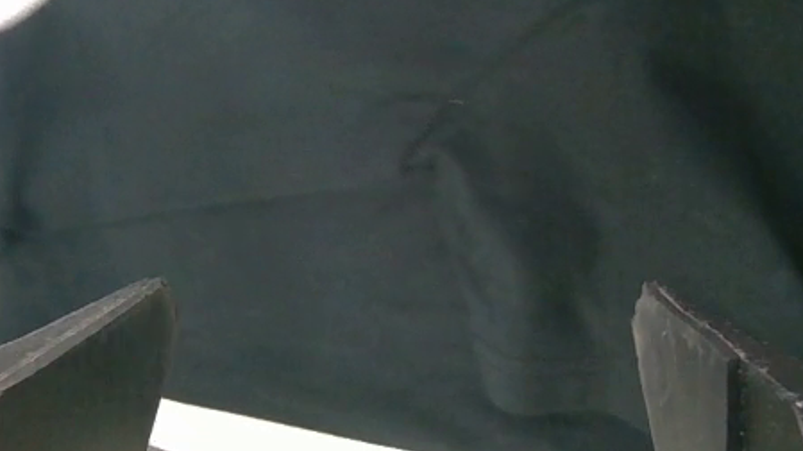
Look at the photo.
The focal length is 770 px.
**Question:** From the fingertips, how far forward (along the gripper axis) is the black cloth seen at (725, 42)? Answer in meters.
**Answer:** ~0.073 metres

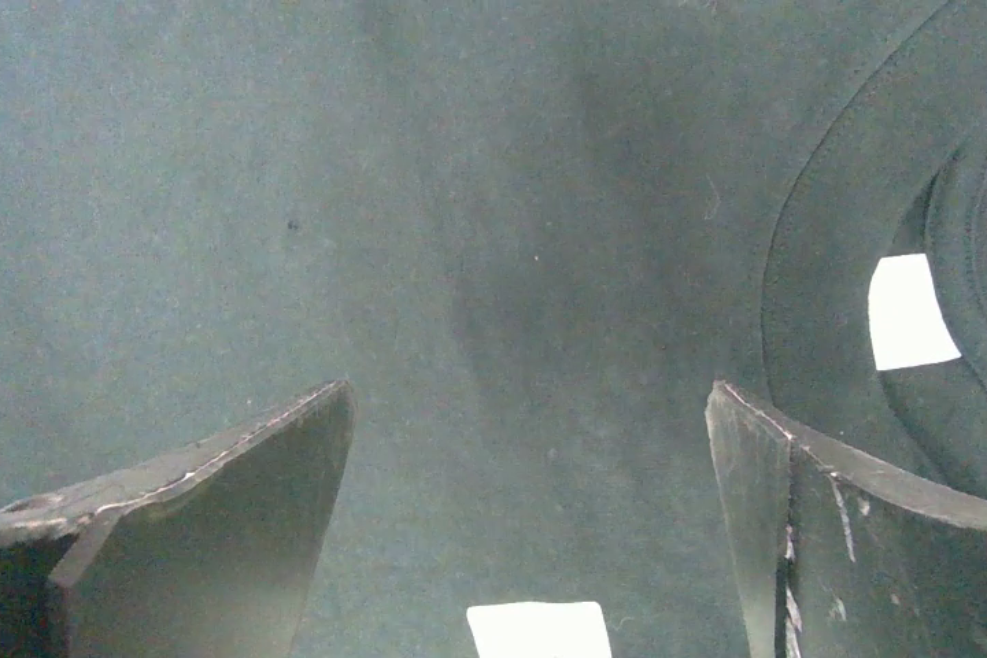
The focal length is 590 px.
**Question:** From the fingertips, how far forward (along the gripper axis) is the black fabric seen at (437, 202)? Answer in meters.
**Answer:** ~0.067 metres

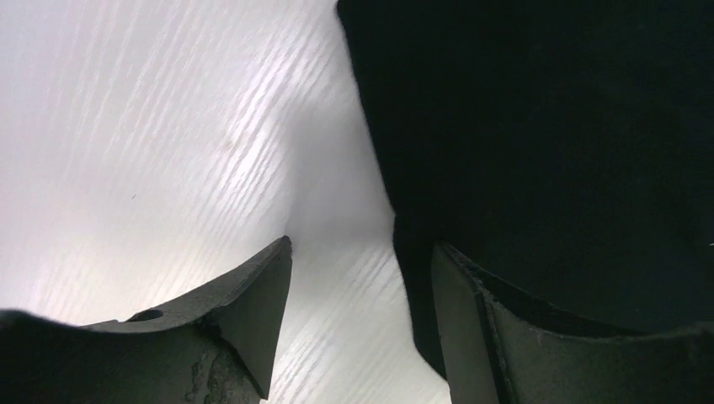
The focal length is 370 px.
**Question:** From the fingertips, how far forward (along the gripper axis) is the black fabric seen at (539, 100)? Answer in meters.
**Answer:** ~0.034 metres

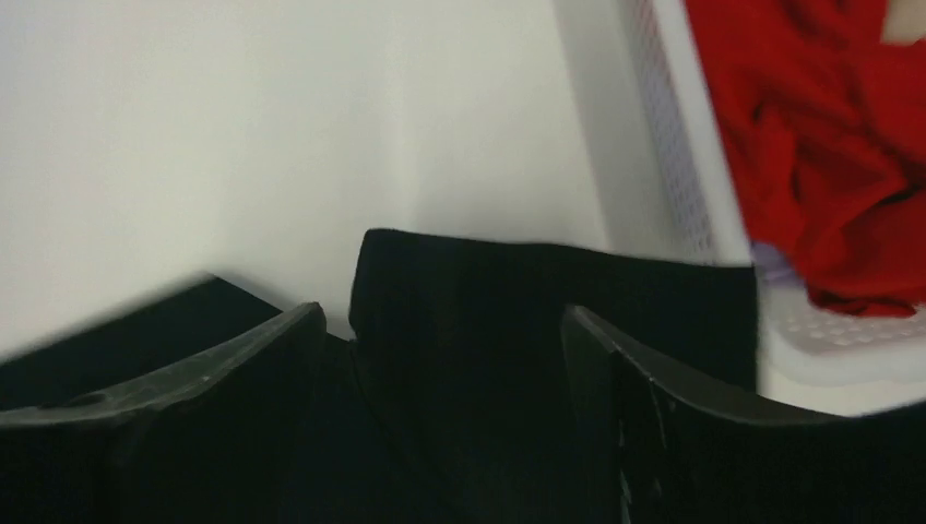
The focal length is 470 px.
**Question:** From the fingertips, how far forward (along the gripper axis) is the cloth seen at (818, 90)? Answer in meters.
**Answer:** ~0.122 metres

